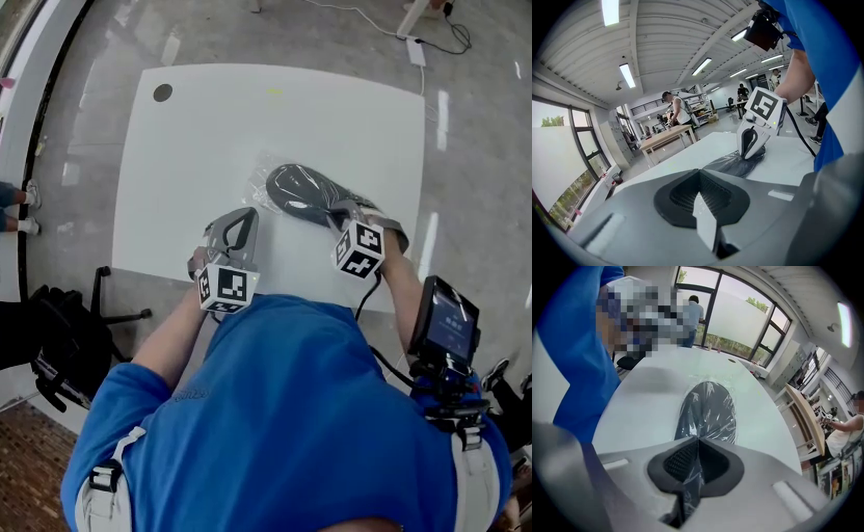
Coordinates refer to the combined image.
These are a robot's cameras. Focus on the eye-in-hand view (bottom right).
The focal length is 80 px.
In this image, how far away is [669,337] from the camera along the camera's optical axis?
0.130m

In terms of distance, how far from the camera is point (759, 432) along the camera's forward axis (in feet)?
0.571

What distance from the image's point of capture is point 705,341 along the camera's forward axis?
1892 mm

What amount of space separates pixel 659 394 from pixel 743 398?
0.268m

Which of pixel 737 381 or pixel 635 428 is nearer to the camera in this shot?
pixel 635 428

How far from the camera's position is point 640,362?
0.884 ft

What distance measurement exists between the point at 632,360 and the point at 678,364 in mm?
1114

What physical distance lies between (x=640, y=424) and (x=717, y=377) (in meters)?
0.293

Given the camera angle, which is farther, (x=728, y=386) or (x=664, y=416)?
(x=728, y=386)

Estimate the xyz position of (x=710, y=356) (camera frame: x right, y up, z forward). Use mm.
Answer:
(75, 256, 445)

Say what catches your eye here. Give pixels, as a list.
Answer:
- shoe (708, 406)

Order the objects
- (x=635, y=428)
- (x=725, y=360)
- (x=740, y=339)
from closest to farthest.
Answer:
(x=635, y=428) < (x=725, y=360) < (x=740, y=339)

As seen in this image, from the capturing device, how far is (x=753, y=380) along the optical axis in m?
0.364

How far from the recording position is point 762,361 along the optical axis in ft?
7.368

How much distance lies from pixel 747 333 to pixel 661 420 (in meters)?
2.818

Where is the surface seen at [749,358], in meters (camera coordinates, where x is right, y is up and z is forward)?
(1.706, 1.337, 2.175)

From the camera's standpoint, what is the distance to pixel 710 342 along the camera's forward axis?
1919 mm

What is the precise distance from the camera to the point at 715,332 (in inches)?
66.97
